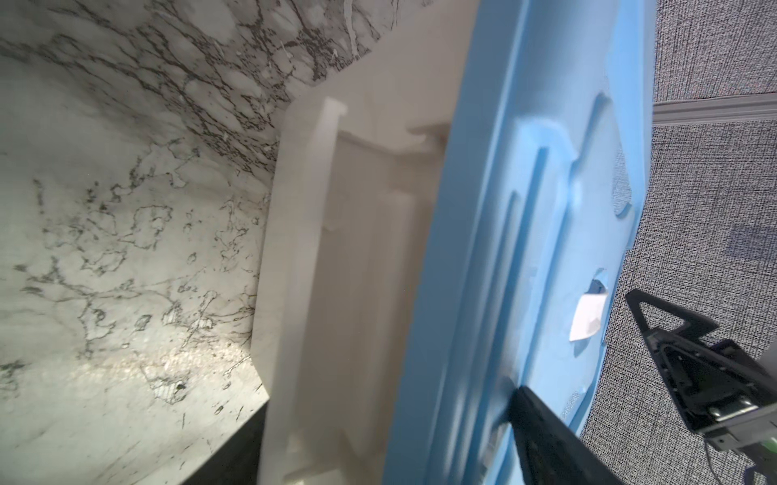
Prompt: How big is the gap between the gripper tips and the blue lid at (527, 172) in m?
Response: about 0.080m

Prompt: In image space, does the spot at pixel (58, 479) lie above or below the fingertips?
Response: below

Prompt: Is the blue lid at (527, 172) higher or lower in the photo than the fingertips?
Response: higher

